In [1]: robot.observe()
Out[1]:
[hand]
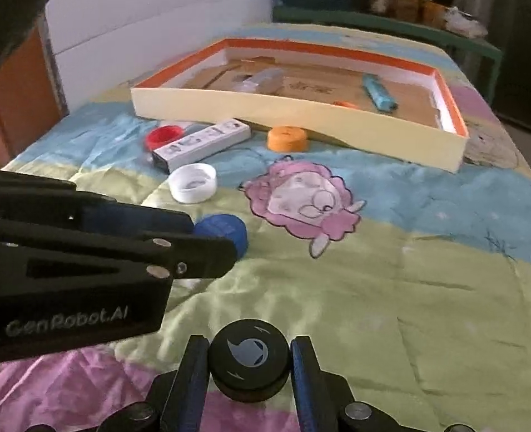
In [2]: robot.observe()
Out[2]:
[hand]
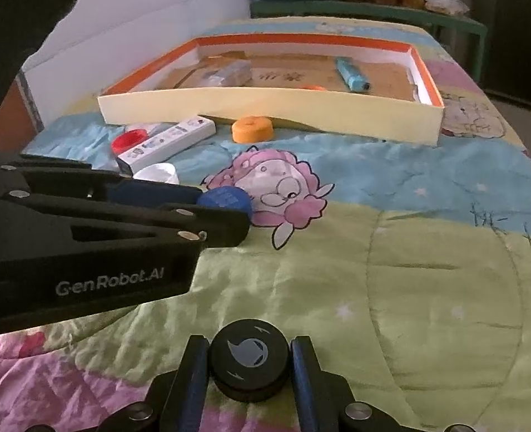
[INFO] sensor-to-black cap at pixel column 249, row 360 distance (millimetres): 110
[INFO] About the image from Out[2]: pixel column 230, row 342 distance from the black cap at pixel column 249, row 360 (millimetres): 10
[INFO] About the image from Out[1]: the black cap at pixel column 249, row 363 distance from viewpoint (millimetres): 109
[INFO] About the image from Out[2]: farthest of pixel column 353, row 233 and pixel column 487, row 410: pixel column 353, row 233
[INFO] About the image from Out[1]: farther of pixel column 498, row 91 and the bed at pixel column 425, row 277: pixel column 498, row 91
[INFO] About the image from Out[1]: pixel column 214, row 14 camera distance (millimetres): 651
